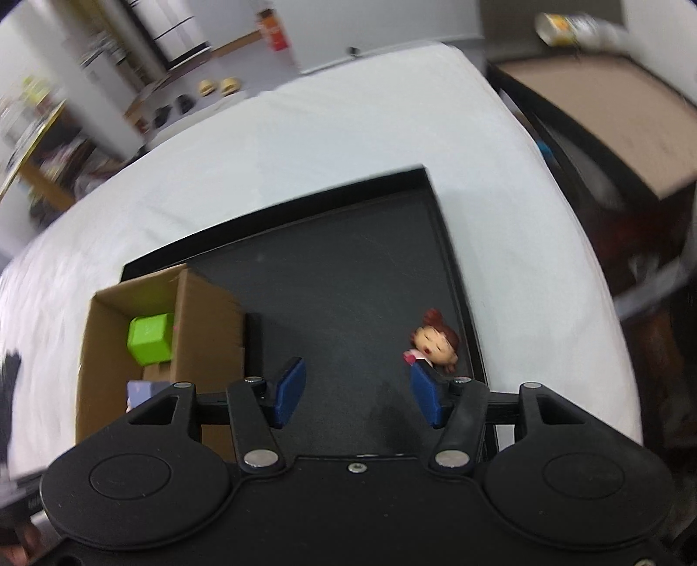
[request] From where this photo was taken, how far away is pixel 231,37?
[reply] About 1871 millimeters
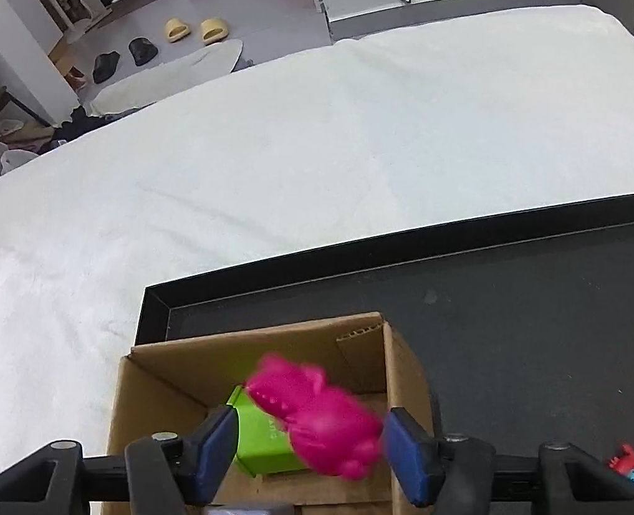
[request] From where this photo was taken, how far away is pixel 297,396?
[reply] About 210 millimeters
